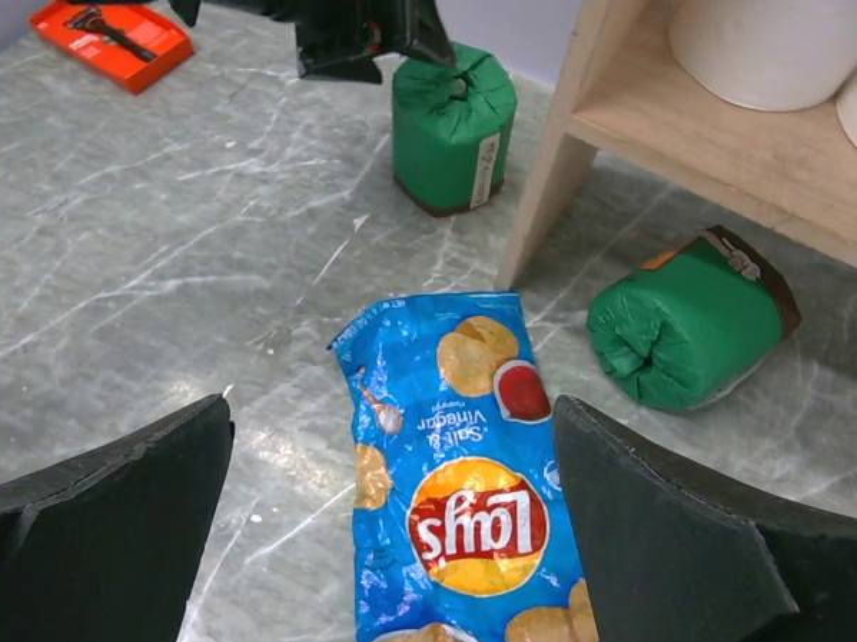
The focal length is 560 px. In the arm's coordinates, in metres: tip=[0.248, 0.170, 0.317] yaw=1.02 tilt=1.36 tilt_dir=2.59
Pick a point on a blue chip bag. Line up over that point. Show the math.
Blue chip bag: pixel (471, 586)
Spot straight below the gripper: (402, 553)
Offset right in the picture ~ 0.047 m
Offset up in the picture ~ -0.021 m
Picture right, in the arm's axes = (cos(yaw), sin(yaw)) = (cos(1.02), sin(1.02)) = (0.523, 0.852)
Picture up, in the arm's axes = (-sin(yaw), cos(yaw)) = (-0.852, 0.523)
Move = offset right * picture right + offset up * picture up = 0.047 * (0.523, 0.852) + (-0.021) * (-0.852, 0.523) = (0.042, 0.029) m
New position = tip + move = (0.248, 0.170) + (0.042, 0.029) = (0.290, 0.199) m
Length of the move = sqrt(0.042**2 + 0.029**2) = 0.051 m
Lined up before the move (within 0.02 m)? 0.051 >= 0.02, so no
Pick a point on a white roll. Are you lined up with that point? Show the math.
White roll: pixel (776, 56)
Spot straight below the gripper: (402, 553)
Offset right in the picture ~ 0.211 m
Offset up in the picture ~ 0.237 m
Picture right, in the arm's axes = (cos(yaw), sin(yaw)) = (cos(1.02), sin(1.02)) = (0.523, 0.852)
Picture up, in the arm's axes = (-sin(yaw), cos(yaw)) = (-0.852, 0.523)
Move = offset right * picture right + offset up * picture up = 0.211 * (0.523, 0.852) + 0.237 * (-0.852, 0.523) = (-0.092, 0.304) m
New position = tip + move = (0.248, 0.170) + (-0.092, 0.304) = (0.156, 0.474) m
Length of the move = sqrt((-0.092)**2 + 0.304**2) = 0.318 m
Lined up (within 0.02 m)? 0.318 >= 0.02, so no
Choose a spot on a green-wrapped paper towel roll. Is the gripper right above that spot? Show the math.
Green-wrapped paper towel roll: pixel (454, 113)
Spot straight below the gripper: (402, 553)
Offset right in the picture ~ 0.041 m
Offset up in the picture ~ 0.337 m
Picture right, in the arm's axes = (cos(yaw), sin(yaw)) = (cos(1.02), sin(1.02)) = (0.523, 0.852)
Picture up, in the arm's axes = (-sin(yaw), cos(yaw)) = (-0.852, 0.523)
Move = offset right * picture right + offset up * picture up = 0.041 * (0.523, 0.852) + 0.337 * (-0.852, 0.523) = (-0.266, 0.211) m
New position = tip + move = (0.248, 0.170) + (-0.266, 0.211) = (-0.018, 0.381) m
Length of the move = sqrt((-0.266)**2 + 0.211**2) = 0.340 m
Lined up (within 0.02 m)? 0.340 >= 0.02, so no
